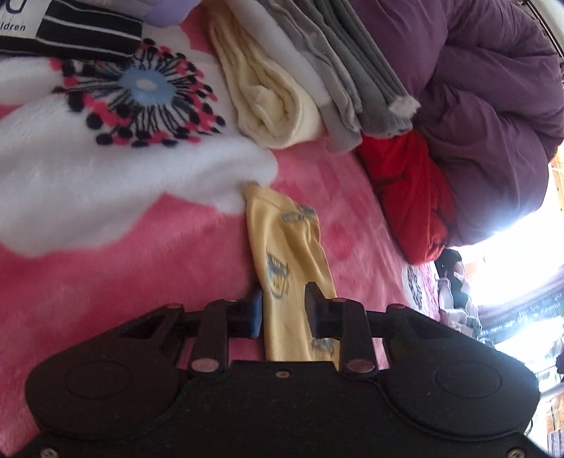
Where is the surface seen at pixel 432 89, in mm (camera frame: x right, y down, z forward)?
(339, -315, 469)

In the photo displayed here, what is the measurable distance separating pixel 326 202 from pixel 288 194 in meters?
0.067

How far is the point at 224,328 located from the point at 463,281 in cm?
120.4

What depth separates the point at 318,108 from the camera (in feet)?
0.703

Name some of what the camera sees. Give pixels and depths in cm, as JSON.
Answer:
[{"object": "purple quilt", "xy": [493, 116], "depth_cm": 36.8}, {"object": "red garment", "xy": [408, 197], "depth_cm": 43.0}]

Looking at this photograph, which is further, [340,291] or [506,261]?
[506,261]

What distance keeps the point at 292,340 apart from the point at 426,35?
1.578 feet

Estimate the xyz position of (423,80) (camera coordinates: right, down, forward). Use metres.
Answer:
(0.265, -0.278, 0.390)

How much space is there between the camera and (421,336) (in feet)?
0.233

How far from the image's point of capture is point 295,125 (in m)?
0.186

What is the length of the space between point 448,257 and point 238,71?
48.73 inches

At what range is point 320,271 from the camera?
0.209 metres

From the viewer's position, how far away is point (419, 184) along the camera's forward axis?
1.431ft

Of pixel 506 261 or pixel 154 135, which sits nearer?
pixel 154 135

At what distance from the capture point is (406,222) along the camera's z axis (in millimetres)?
443

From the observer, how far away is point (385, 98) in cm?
21.0

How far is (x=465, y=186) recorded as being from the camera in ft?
1.436

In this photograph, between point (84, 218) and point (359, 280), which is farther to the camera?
point (359, 280)
